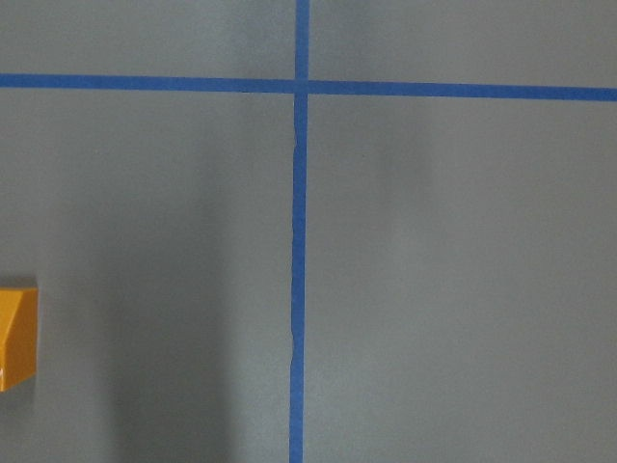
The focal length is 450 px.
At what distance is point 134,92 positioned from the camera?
12.75 inches

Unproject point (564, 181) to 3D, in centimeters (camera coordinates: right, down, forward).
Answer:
(19.4, -3.7, 33.9)

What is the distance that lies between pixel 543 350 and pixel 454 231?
115 mm

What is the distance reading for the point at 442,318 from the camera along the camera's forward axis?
0.336m

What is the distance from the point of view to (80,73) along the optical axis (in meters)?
0.322

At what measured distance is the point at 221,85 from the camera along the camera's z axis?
327 millimetres

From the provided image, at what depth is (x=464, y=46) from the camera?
0.334 m

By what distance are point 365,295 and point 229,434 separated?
144 mm

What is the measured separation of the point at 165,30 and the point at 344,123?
5.79 inches

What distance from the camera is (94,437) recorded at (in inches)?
12.81

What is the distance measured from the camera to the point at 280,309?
0.330 m

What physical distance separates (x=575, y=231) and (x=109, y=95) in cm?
36.2

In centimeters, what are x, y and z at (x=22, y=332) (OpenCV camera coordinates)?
(-20.0, 7.1, 30.9)

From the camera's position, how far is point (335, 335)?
332 mm
